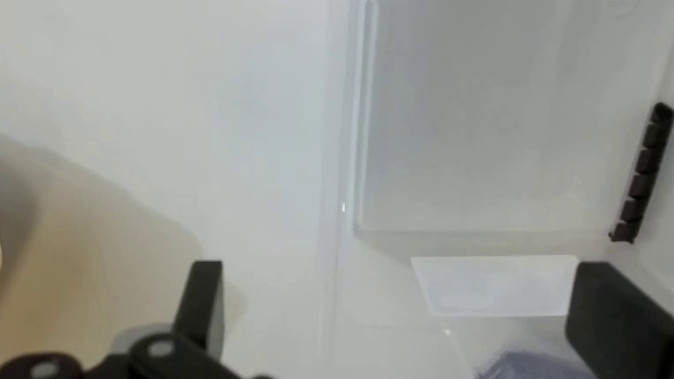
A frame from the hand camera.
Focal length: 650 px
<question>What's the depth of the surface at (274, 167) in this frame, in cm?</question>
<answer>32.6</answer>
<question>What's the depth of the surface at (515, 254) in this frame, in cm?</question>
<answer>36.0</answer>
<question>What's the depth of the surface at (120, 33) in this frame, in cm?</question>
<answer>29.0</answer>
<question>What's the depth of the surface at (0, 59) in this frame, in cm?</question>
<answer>28.9</answer>
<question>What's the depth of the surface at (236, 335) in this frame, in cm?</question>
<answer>36.7</answer>
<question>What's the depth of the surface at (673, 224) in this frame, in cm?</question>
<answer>36.3</answer>
